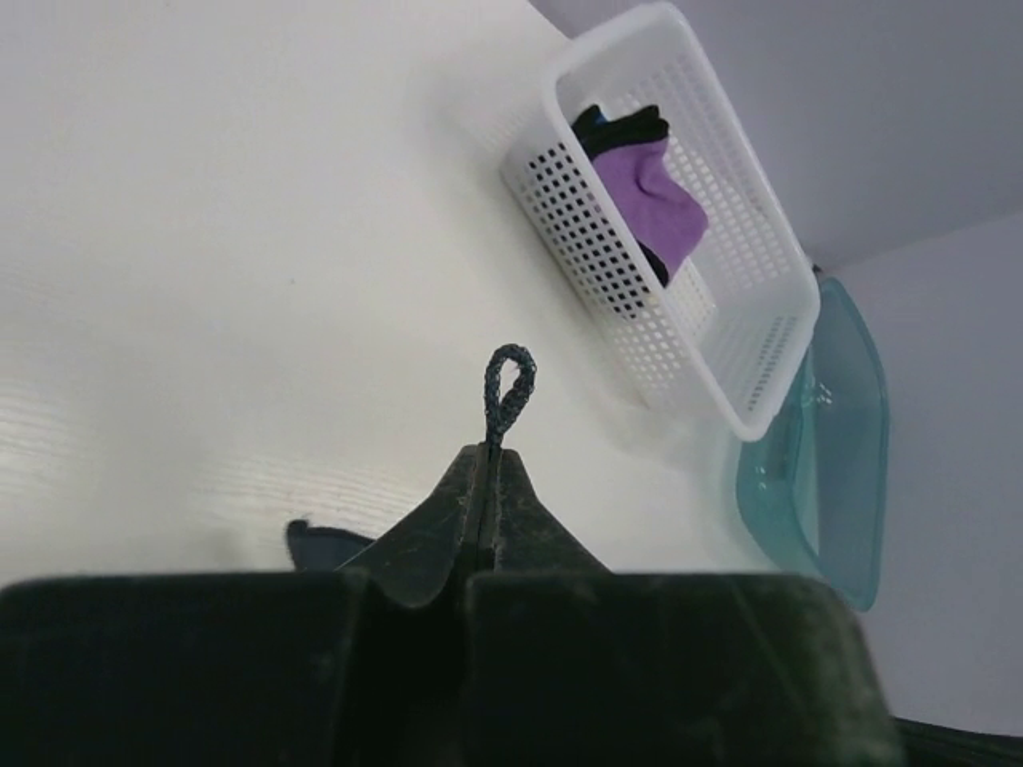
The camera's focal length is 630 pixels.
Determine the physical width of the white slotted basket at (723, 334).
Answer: 34.3 cm.
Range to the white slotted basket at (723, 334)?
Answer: 67.8 cm.
